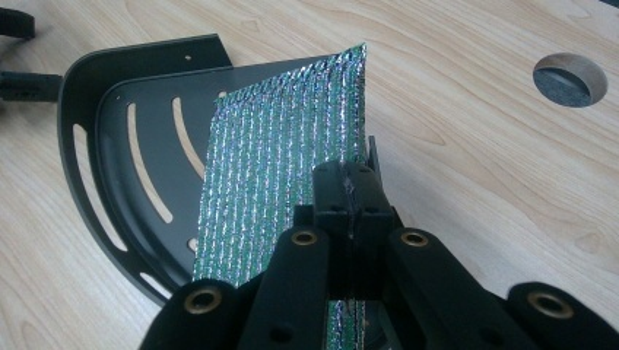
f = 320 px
(1) Next: the point at <43, 48> or the point at <513, 333>, which is closer to the camera?
Solution: the point at <513, 333>
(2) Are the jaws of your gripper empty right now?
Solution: No, they're holding a shiny, ridged, green and silver piece of material.
(3) The point at <516, 172> or the point at <257, 63>: which one is nearer the camera?
Solution: the point at <516, 172>
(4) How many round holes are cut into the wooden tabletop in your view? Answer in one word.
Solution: One
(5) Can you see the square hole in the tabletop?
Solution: There's a hole in the tabletop, but it's round rather than square.
(6) Can you tell how far the black slotted quarter-round metal tray at <117, 139> is from the camera?
Solution: 25.9 cm
